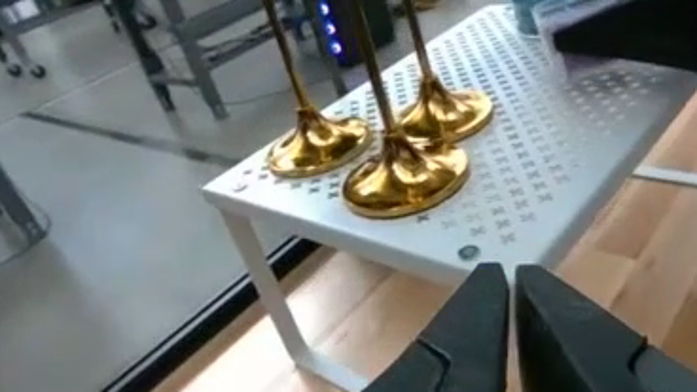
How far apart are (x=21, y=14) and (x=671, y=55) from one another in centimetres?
640.1

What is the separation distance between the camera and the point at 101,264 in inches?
102.23

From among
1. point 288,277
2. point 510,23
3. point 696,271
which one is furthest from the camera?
point 288,277

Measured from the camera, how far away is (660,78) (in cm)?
33.1

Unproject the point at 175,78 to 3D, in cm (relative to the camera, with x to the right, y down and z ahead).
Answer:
(-100.6, -69.9, 384.6)

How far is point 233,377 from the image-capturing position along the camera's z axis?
486 millimetres

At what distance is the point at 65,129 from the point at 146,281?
2.40 m

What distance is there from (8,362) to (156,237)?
2.194ft

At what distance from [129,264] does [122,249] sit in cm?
13.9

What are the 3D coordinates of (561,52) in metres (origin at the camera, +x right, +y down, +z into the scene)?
(0.118, -0.080, 0.325)

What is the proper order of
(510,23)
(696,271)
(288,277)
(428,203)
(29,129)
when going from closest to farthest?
(428,203), (696,271), (510,23), (288,277), (29,129)

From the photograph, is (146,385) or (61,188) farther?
(61,188)

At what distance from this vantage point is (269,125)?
3.28 metres

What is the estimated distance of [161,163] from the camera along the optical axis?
3315 mm

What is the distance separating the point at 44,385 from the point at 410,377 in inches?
88.90

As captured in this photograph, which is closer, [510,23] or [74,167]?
[510,23]

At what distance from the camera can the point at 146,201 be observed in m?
2.98

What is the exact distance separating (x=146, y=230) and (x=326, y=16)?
167.6 centimetres

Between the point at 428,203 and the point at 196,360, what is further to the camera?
the point at 196,360

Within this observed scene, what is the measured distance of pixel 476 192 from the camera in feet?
0.96

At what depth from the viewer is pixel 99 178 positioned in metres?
3.40

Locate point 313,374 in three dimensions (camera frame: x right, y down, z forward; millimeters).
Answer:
(-24, 130, 460)

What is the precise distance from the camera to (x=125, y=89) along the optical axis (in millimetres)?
4754
